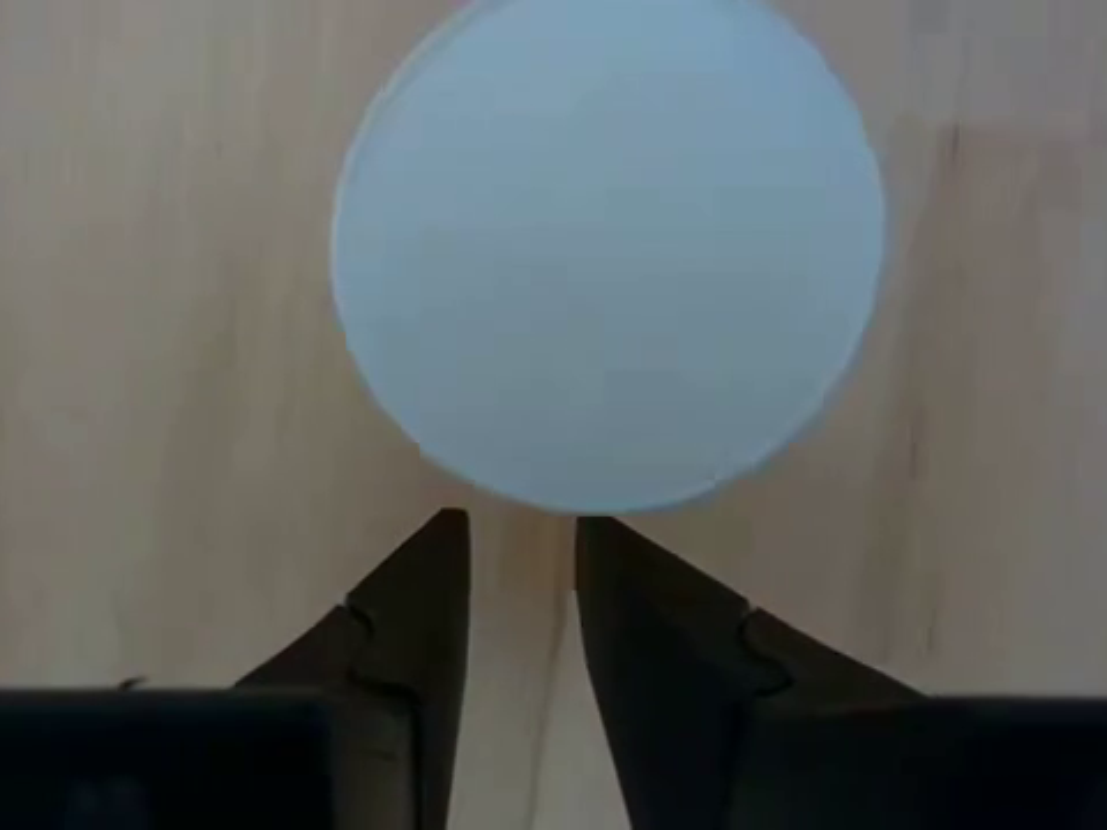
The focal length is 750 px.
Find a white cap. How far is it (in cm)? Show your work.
Location: (607, 257)
Edges: (333, 257), (882, 257)
Span in pixels = 882 - 333 = 549 px
Real span ≈ 4.9 cm
Depth = focal length × real span / span in pixels = 750 × 4.9 / 549 = 6.7 cm
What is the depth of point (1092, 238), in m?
0.125
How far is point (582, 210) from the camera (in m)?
0.065
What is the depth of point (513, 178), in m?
0.066
